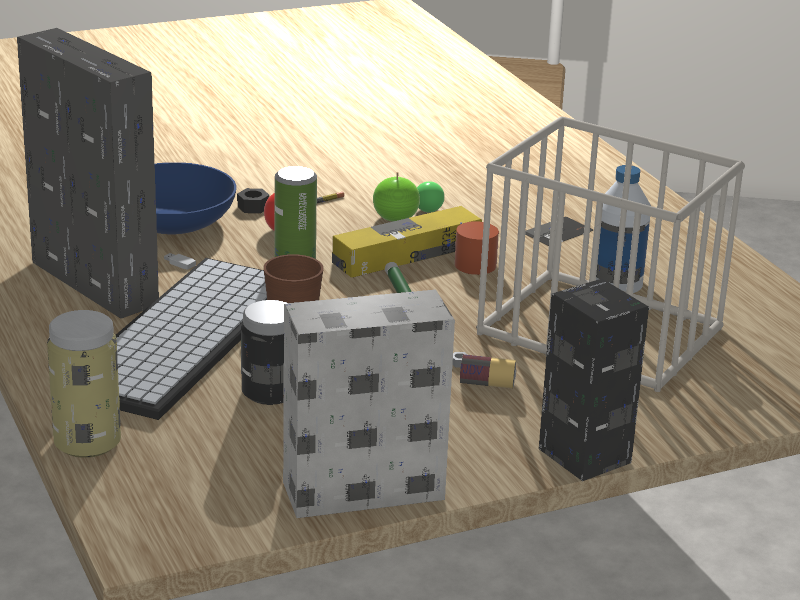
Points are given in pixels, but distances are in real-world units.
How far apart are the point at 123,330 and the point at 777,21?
8.937 ft

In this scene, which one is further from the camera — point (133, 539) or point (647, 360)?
point (647, 360)

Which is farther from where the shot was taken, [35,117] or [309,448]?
[35,117]

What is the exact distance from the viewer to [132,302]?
6.983 feet

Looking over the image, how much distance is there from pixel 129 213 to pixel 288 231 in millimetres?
224

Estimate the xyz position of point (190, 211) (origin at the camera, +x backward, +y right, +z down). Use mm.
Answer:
(-2396, -285, -120)

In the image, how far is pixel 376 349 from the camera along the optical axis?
1.699 m

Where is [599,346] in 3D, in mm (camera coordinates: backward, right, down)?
(-1772, 201, 47)

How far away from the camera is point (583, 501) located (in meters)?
1.857

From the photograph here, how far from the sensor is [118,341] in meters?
2.042

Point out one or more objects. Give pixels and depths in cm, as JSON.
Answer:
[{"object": "plug", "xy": [180, 261], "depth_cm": 225.1}, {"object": "ball", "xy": [430, 196], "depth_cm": 240.3}]

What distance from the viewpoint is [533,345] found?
2.082 m

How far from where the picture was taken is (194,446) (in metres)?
1.879

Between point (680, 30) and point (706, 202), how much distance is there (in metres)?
2.510

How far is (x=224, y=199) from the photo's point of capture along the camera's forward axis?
238.6 cm

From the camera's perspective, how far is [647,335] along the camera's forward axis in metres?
2.135

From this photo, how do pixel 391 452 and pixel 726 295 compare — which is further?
pixel 726 295

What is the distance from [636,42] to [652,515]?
157.0 centimetres
